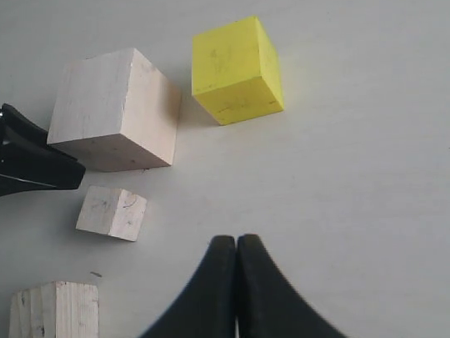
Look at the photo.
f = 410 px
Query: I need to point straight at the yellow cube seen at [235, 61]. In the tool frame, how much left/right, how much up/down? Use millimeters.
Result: 5 millimeters right, then 27 millimeters up
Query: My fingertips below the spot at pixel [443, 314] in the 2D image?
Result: No
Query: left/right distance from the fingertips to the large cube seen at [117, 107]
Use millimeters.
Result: 91 millimeters left
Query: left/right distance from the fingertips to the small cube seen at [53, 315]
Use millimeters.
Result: 137 millimeters left
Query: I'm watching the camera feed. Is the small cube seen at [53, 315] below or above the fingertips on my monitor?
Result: Below
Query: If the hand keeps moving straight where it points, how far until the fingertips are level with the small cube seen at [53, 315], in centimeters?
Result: 15.8 centimeters
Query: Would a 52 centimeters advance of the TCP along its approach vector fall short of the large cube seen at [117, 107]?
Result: No
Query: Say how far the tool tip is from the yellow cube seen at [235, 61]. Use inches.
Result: 9.1 inches
